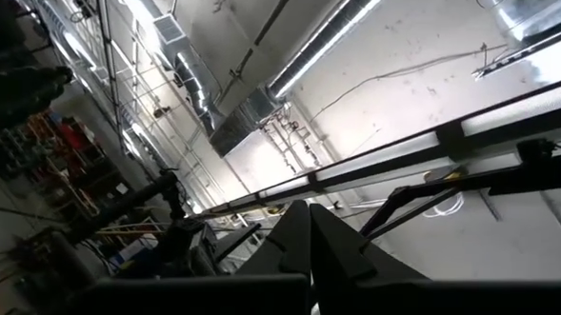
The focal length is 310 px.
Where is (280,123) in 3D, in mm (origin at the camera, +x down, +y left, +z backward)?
(-314, -1, -2842)

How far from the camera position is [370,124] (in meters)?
2.162

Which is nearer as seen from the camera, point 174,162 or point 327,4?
point 327,4

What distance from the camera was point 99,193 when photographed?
4102 mm

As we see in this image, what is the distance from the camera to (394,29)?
5.687 feet

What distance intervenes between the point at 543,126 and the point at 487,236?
135.2 centimetres

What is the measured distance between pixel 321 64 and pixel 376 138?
0.658 meters

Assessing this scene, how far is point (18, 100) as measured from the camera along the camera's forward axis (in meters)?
0.379

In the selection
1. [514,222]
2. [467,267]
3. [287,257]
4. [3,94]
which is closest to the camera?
[287,257]

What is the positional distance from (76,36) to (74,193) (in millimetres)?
2201

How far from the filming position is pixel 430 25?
159.1 centimetres

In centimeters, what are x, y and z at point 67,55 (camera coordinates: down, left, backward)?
(-142.0, 297.3, -430.4)

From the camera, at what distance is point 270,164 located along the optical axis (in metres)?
3.313

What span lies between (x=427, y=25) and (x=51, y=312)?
186.5cm

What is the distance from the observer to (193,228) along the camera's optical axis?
0.707m

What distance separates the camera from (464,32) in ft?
4.935

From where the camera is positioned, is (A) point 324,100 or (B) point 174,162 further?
(B) point 174,162

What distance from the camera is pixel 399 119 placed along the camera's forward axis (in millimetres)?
1975

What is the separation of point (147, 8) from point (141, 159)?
93.13 inches

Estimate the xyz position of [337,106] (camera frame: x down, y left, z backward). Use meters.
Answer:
(-0.380, -0.424, -2.286)

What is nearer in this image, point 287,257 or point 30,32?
point 287,257

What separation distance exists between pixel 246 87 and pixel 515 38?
2159 millimetres

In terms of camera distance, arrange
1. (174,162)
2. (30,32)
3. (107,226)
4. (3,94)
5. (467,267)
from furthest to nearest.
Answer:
(174,162) > (30,32) > (467,267) > (107,226) > (3,94)
